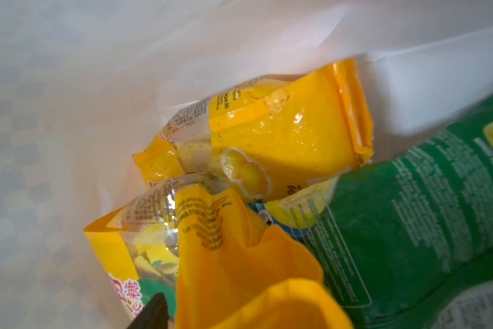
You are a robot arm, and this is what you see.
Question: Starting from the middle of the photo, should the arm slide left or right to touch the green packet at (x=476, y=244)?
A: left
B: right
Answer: B

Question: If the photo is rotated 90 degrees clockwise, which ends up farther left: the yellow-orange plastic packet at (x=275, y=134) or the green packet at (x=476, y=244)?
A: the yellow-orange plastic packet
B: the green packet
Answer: B

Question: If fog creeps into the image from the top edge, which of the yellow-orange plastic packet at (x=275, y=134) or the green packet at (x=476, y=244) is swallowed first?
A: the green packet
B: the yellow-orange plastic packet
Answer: B

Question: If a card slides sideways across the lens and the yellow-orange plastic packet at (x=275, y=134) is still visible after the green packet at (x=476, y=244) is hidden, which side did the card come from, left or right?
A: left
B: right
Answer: B

